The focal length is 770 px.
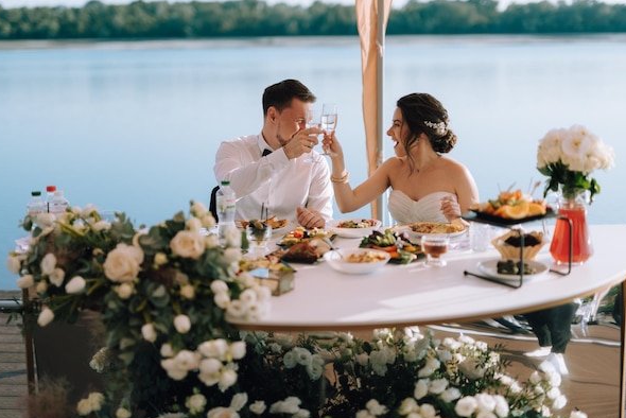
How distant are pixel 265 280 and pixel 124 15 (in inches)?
264

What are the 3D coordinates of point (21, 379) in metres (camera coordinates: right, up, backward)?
(-1.36, -0.79, -3.60)

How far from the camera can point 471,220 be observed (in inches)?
88.2

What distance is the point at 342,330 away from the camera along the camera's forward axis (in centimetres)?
190

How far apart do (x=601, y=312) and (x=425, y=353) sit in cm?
59

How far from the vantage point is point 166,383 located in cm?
230

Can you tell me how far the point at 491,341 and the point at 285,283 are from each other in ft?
2.84

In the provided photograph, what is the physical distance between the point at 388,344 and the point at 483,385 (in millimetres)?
337

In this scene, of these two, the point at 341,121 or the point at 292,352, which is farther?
the point at 341,121

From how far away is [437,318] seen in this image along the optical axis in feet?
6.30

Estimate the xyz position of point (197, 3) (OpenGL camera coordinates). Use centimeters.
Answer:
(-122, 218, -816)

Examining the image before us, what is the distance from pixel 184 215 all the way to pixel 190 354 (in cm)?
36

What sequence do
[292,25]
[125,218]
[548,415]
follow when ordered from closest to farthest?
[125,218], [548,415], [292,25]

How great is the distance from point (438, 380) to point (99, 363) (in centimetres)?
109

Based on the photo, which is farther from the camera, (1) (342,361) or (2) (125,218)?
(1) (342,361)

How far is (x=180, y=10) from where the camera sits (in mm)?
7738

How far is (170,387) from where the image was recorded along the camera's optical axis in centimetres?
233

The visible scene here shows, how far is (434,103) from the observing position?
339 cm

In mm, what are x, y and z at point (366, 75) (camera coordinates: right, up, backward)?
(273, 677, -3896)

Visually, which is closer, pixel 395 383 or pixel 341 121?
pixel 395 383

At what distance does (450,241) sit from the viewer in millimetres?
2570

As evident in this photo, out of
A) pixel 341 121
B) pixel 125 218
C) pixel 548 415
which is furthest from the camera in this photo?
pixel 341 121

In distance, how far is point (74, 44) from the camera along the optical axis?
903 centimetres
